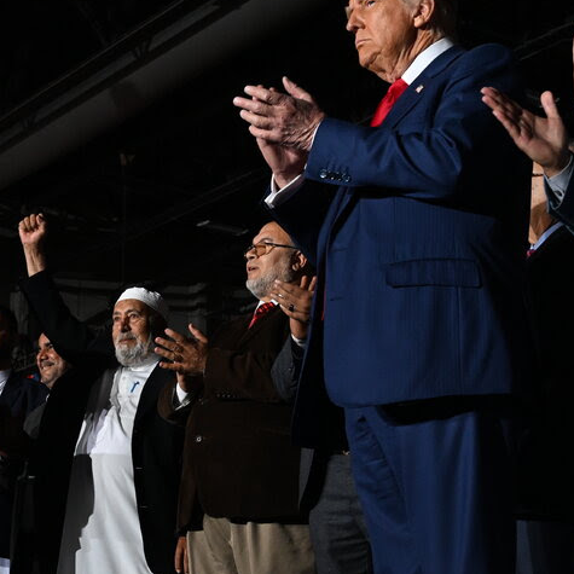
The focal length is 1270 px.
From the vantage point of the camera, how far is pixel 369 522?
6.94 feet

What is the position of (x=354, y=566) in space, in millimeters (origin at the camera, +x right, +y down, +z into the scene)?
(159, 655, 2962)

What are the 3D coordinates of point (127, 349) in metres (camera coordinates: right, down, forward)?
(-0.54, 0.21, 4.30)

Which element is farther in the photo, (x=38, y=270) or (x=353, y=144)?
(x=38, y=270)

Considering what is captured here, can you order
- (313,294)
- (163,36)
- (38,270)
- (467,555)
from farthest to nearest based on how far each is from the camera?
(163,36), (38,270), (313,294), (467,555)

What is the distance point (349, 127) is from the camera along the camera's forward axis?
206 cm

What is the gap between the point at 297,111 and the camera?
2.11 meters

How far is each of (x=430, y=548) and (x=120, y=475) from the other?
230 centimetres

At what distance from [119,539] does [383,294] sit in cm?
231

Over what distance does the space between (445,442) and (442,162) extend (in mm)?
440

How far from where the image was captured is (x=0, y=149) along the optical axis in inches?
422

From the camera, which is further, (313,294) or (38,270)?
(38,270)

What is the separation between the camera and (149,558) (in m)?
3.94

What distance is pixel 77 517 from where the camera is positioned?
4.15 m

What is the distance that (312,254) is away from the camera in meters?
2.34

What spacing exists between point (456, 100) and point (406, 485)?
2.09 ft

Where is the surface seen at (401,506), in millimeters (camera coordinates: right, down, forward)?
(186, 357, 2056)

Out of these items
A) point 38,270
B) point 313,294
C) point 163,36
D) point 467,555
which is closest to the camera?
point 467,555

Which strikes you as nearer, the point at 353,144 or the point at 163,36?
the point at 353,144

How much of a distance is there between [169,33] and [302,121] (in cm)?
724

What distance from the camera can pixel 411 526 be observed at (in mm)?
2011

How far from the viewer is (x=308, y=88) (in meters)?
9.66

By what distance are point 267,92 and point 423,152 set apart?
28 cm
